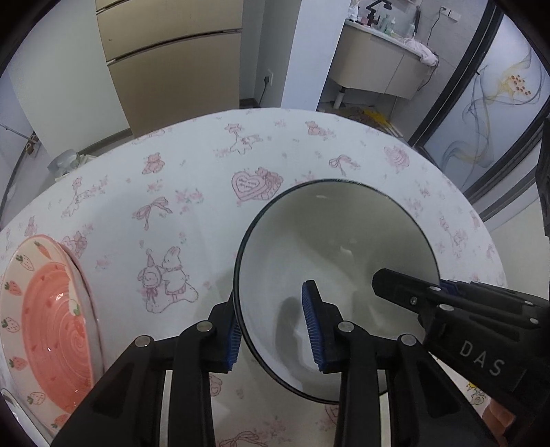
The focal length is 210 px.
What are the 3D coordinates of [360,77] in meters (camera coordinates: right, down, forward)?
(0.495, -0.890, 0.900)

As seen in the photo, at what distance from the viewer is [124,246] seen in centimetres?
14.1

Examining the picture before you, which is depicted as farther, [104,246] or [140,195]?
[140,195]

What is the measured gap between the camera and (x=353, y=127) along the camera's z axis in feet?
0.796

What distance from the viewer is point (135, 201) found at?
15.9 centimetres

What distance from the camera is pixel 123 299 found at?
0.407 ft

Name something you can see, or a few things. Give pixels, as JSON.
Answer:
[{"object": "pink strawberry plate", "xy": [45, 316]}]

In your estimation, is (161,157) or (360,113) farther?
(360,113)

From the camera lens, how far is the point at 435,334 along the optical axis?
0.197ft

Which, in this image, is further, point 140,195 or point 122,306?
point 140,195

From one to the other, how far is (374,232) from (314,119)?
7.08 inches

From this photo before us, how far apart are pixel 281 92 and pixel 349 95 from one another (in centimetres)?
92.2

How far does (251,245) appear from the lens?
97 mm

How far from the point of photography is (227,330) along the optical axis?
76 mm

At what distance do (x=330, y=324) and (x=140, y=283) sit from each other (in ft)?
0.440

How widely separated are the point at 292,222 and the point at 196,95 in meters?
0.878

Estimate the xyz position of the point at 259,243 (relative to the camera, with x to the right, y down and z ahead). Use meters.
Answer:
(-0.008, 0.006, 0.102)

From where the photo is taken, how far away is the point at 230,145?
0.198 metres
